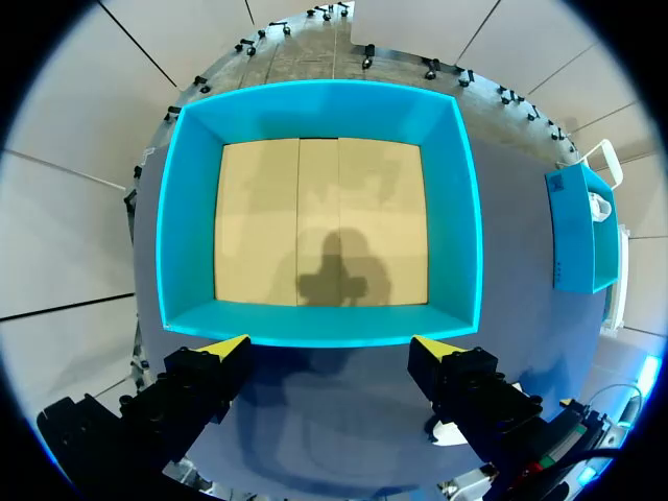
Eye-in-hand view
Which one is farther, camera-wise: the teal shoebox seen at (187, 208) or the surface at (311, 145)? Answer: The surface at (311, 145).
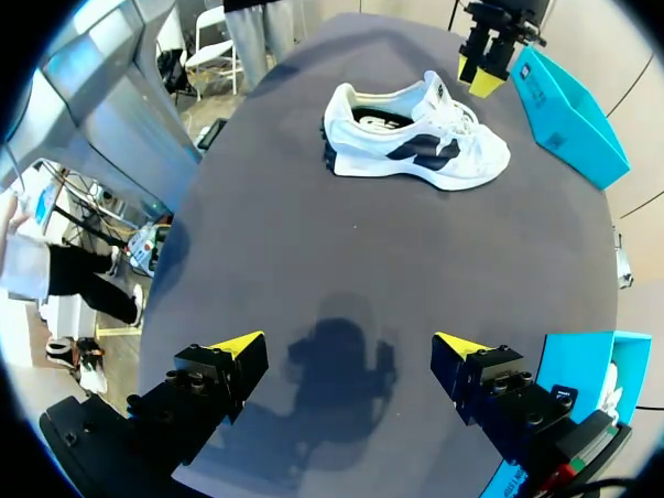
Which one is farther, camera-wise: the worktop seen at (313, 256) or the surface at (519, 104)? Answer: The surface at (519, 104).
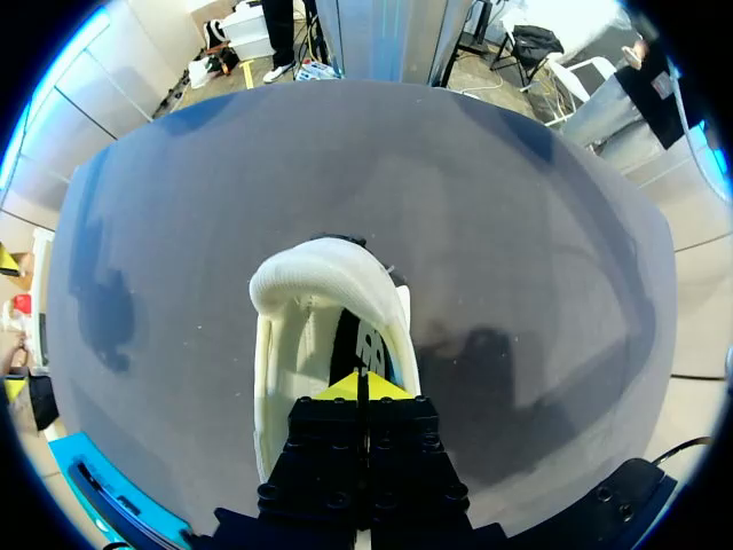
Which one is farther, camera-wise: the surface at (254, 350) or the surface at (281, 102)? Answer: The surface at (281, 102).
